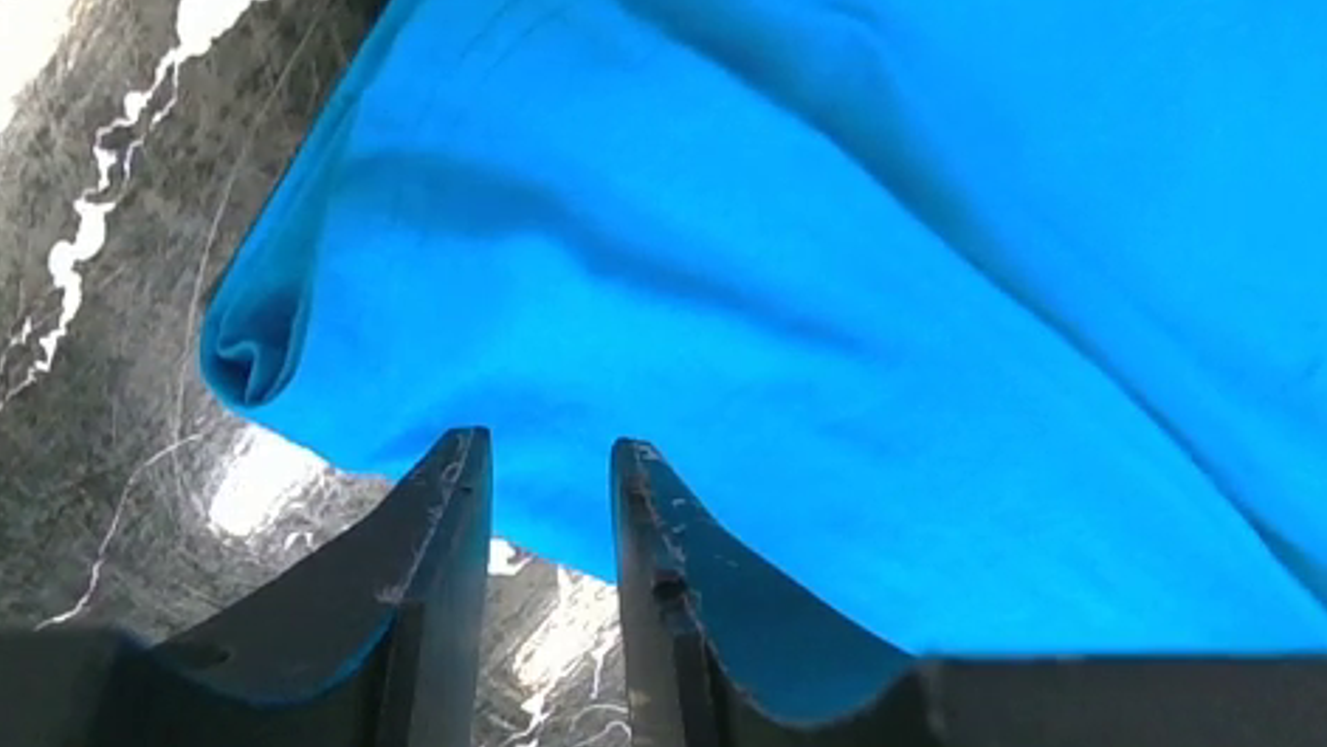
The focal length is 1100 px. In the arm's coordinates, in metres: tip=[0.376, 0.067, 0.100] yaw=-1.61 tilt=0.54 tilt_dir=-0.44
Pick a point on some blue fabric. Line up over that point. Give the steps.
Blue fabric: pixel (852, 116)
Spot straight below the gripper: (468, 283)
Offset right in the picture: about 0.083 m
Offset up in the picture: about 0.030 m
Picture right, in the arm's axes = (cos(yaw), sin(yaw)) = (cos(-1.61), sin(-1.61)) = (-0.039, -0.999)
Picture up, in the arm's axes = (-sin(yaw), cos(yaw)) = (0.999, -0.039)
Move = offset right * picture right + offset up * picture up = 0.083 * (-0.039, -0.999) + 0.030 * (0.999, -0.039) = (0.027, -0.084) m
Goal = tip + move = (0.376, 0.067) + (0.027, -0.084) = (0.403, -0.017) m
Distance to move = sqrt(0.027^2 + (-0.084)^2) = 0.088 m
Lined up before moving (within 0.02 m)? 0.088 >= 0.02, so no
